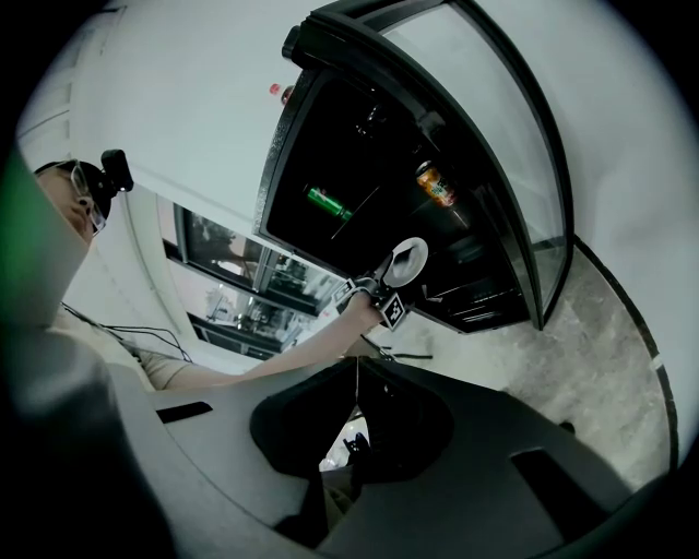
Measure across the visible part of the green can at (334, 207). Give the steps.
Actual size: about 12.2 cm
Edge pixels: (309, 190), (349, 218)
Apparent size = sqrt((349 - 309)^2 + (218 - 190)^2) = 49 px
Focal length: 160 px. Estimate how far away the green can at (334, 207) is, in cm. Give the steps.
Distance = focal length * actual size / apparent size = 160 * 12.2 / 49 = 39.8 cm
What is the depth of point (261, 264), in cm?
123.7
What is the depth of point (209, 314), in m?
1.94
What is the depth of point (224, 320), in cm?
206.9
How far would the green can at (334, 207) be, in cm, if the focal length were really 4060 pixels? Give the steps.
Distance = focal length * actual size / apparent size = 4060 * 12.2 / 49 = 1010.9 cm
